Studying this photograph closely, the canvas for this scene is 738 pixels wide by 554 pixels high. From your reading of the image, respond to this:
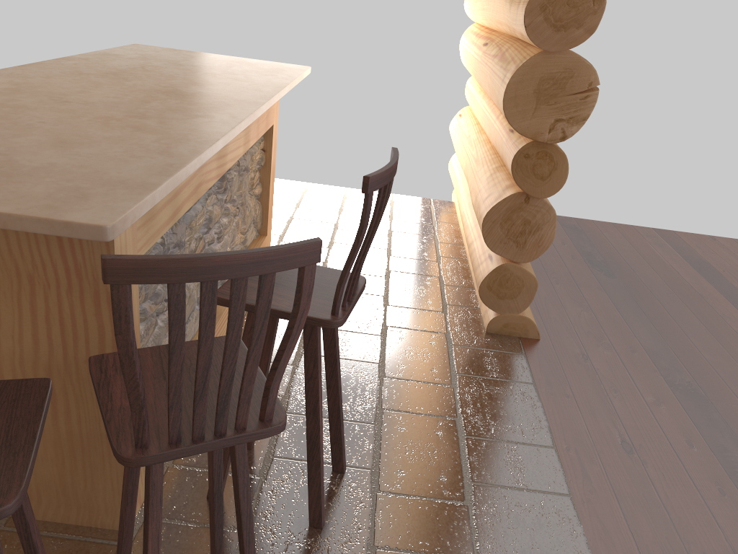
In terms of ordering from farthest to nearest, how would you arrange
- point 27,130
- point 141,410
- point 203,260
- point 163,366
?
point 27,130, point 163,366, point 141,410, point 203,260

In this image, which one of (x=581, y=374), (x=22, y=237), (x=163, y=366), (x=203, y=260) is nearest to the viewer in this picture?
(x=203, y=260)

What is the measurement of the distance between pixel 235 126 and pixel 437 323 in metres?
1.93

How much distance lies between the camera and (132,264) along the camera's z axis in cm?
108

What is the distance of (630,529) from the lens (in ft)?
8.13

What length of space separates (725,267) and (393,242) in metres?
2.85

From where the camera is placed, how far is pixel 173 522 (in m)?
2.25

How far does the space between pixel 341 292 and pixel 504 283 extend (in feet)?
6.41

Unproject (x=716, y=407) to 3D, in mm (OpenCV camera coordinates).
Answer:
(1829, 685, 3368)

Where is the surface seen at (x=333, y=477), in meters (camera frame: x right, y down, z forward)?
(-0.14, 0.80, 2.55)

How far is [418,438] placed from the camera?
2.84 meters

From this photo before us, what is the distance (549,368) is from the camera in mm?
3529

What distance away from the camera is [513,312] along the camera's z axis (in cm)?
377

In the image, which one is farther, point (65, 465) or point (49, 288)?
point (65, 465)

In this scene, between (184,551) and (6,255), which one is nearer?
(6,255)

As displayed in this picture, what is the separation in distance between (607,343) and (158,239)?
9.28 ft

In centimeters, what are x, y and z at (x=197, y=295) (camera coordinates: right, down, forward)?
(-79, 8, 293)

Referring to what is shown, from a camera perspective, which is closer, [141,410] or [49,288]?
[141,410]

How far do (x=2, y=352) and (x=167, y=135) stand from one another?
85cm

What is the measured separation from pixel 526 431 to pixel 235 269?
2187 millimetres

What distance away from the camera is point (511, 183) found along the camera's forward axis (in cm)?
363

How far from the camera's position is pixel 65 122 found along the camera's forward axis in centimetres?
211

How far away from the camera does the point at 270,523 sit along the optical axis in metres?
2.29
